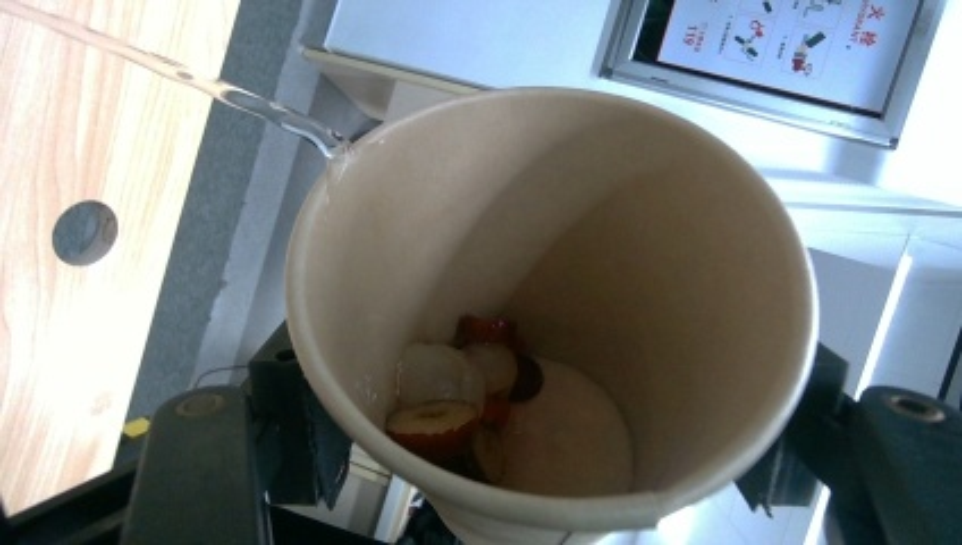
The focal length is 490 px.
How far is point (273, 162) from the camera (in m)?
1.552
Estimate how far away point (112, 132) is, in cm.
35.5
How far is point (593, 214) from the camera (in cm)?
11.4
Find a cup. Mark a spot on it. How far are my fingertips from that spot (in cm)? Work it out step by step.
Where the fingertips would meet: at (518, 301), depth: about 11.2 cm
Cup: at (661, 253), depth: about 10.0 cm
Forward = object depth - fingertip depth = 10.0 - 11.2 = -1.2 cm
Right of the fingertips: about 2.8 cm
Down from the fingertips: about -1.0 cm
Straight-line distance = sqrt(forward^2 + right^2 + down^2) = sqrt((-1.2)^2 + 2.8^2 + (-1.0)^2) = 3.2 cm
